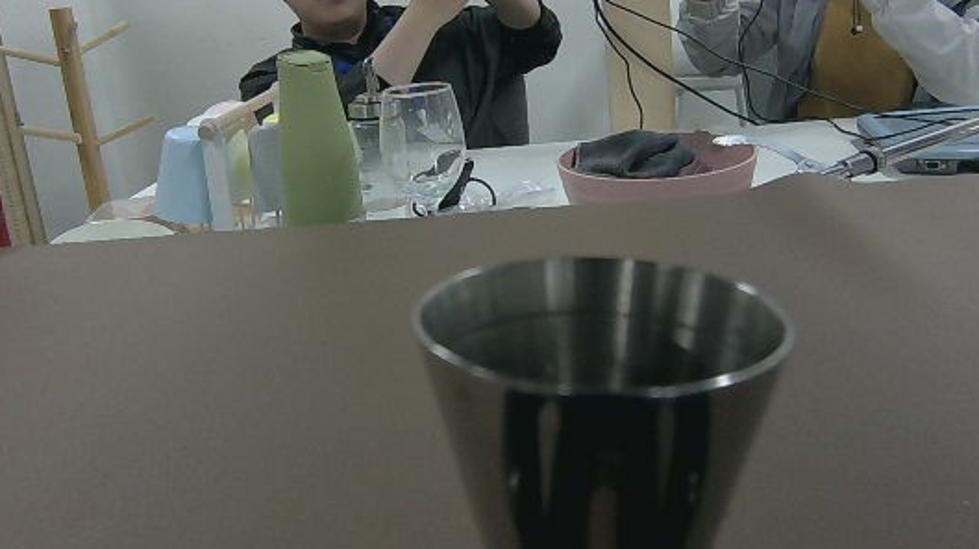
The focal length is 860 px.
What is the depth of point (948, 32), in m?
1.266
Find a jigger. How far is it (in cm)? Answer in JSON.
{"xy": [626, 505], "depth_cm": 15.5}
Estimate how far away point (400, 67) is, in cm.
134.6
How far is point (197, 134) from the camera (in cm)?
82.6
